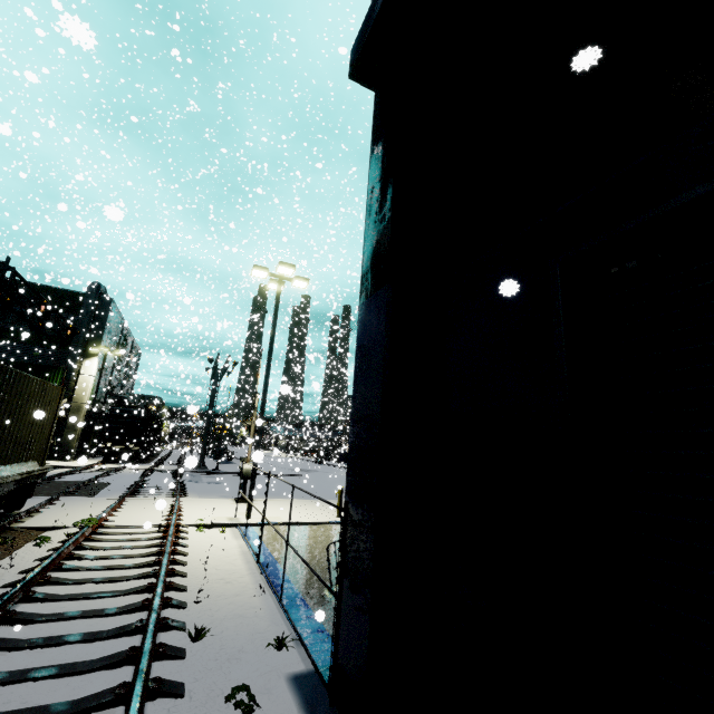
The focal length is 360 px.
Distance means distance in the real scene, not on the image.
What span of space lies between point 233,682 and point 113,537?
7552mm

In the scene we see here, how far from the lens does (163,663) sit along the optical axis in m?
4.51

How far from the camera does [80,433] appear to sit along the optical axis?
1280 inches

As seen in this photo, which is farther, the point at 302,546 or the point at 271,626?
the point at 302,546

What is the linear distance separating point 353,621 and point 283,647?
201cm

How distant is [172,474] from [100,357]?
16.1 meters

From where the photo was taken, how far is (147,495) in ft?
55.4

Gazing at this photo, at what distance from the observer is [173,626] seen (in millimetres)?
5281

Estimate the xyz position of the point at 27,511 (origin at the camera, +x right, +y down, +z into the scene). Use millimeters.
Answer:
(-10360, 4856, 11219)

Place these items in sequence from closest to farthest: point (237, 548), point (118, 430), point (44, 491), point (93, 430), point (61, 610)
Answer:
point (61, 610) < point (237, 548) < point (44, 491) < point (118, 430) < point (93, 430)

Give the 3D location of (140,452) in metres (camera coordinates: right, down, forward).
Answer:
(-20.72, 9.11, 34.09)

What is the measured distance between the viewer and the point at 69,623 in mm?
5344

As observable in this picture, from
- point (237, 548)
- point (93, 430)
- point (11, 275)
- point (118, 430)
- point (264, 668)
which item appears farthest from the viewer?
point (93, 430)

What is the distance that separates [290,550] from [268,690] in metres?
5.87

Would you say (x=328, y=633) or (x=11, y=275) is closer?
(x=328, y=633)

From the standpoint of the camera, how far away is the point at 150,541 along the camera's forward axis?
9625mm

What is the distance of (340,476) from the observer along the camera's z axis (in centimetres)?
3816

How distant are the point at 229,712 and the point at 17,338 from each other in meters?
38.8

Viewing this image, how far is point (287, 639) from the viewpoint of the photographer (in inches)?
215

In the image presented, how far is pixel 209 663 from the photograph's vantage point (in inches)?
185

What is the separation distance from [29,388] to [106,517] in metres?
4.77

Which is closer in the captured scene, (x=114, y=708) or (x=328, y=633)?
(x=114, y=708)

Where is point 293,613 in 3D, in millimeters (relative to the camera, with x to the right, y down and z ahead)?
(-1115, 4527, 6312)
